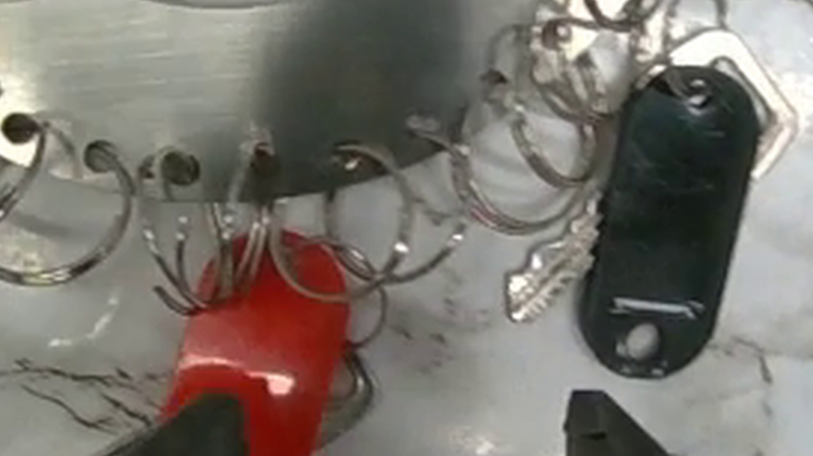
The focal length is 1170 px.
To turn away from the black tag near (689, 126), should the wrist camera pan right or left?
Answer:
left
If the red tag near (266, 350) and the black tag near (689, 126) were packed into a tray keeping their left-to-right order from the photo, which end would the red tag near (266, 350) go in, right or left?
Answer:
left
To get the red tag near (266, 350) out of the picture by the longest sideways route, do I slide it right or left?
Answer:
right
